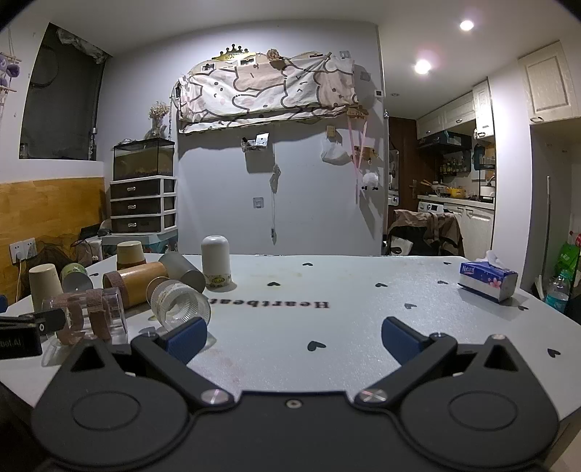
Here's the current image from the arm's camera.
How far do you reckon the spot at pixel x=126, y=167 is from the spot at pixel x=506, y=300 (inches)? 65.6 in
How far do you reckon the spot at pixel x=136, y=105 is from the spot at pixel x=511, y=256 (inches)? 107.6 in
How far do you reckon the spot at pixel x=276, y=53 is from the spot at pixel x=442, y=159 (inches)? 119.8 in
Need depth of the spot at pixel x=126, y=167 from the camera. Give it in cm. 120.0 cm
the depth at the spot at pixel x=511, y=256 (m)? 1.505 m
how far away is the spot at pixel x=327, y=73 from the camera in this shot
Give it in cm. 120.2 cm
